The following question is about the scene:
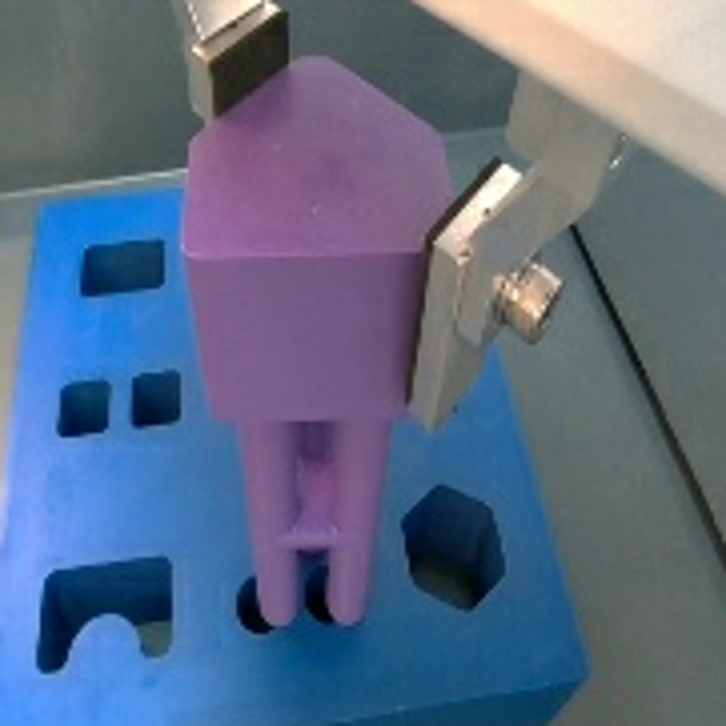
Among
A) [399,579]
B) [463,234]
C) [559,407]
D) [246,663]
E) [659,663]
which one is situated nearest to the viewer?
[463,234]

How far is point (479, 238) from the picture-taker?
0.107 m

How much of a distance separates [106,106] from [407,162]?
0.335 m

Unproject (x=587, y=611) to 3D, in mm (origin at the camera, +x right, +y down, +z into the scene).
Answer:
(106, 89, 302)

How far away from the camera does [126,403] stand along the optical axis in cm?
27.7

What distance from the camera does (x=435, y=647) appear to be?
23.5 centimetres

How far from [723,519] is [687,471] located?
0.030 m

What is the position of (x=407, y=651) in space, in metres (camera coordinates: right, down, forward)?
(0.016, 0.082, 0.233)

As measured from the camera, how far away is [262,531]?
18.6cm

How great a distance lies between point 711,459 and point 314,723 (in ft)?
0.769

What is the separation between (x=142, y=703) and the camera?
0.214 meters

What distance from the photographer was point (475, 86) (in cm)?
45.9

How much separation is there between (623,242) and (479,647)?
240 mm

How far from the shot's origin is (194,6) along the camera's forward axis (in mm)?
128

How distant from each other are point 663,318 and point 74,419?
32.0cm

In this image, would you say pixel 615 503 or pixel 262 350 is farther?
pixel 615 503

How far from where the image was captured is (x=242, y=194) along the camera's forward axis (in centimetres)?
12.3

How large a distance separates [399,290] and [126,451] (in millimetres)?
184

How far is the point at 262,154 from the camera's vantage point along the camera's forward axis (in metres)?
0.130

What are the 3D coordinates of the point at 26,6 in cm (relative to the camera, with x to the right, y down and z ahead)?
(-19.8, -15.8, 35.9)

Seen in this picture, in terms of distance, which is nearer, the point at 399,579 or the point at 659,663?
the point at 399,579

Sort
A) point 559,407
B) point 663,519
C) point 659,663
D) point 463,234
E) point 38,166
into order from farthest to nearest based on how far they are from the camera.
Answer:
point 38,166 > point 559,407 > point 663,519 > point 659,663 > point 463,234

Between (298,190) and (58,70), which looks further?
(58,70)
